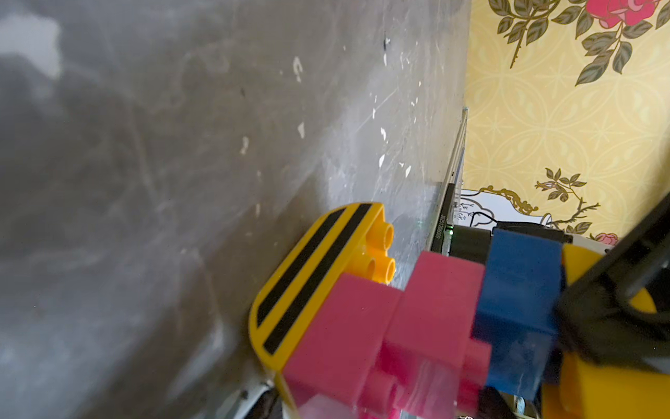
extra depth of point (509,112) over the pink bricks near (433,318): 21.1 inches
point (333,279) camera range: 3.9 inches
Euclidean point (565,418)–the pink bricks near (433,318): 1.6 inches
